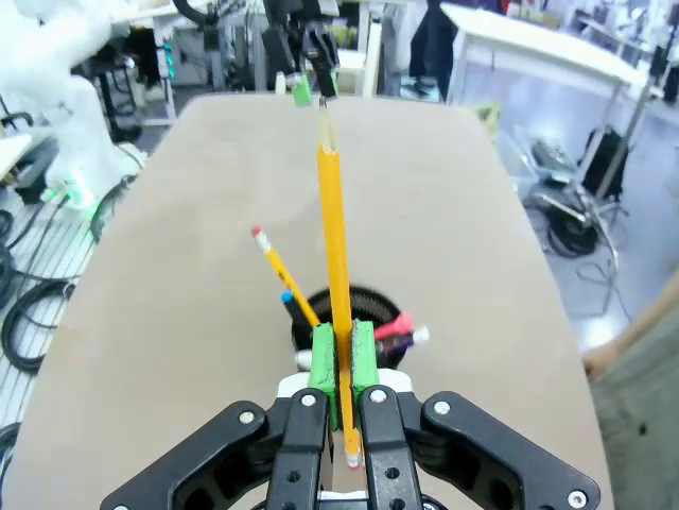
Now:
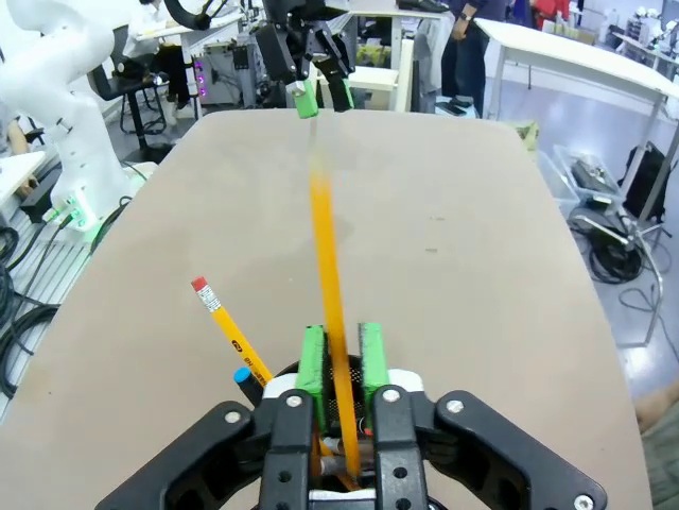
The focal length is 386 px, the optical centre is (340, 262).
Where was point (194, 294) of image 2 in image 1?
[210, 256]
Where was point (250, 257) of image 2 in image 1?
[255, 224]
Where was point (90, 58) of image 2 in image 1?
[92, 48]
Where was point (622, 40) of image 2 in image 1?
[587, 25]
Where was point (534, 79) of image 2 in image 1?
[497, 61]
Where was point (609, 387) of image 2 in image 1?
[553, 325]
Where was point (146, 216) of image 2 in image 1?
[154, 192]
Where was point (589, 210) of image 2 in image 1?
[547, 189]
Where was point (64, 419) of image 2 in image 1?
[101, 368]
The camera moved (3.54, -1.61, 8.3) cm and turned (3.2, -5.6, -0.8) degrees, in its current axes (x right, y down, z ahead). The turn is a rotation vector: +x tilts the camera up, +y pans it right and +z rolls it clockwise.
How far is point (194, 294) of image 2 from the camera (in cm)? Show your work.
Same point in image 1: (210, 256)
Lens distortion: too large to triangulate
Estimated depth ≈ 36.3 cm
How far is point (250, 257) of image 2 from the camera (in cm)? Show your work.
Same point in image 1: (255, 224)
Lens distortion: small
Corrected for the turn = (255, 224) rotated by (-3.2, 5.6, 0.8) degrees = (294, 245)
Parallax in x = 294 - 250 = 44 px
Pixels from centre = 294 - 340 = -46 px
Depth = (focal length * move right - pixels from centre * move ahead) / parallax = (386 * 3.54 - (-46) * 8.3) / 44 = (1366.44 - (-381.8)) / 44 = 1748.24 / 44 = 39.7 cm
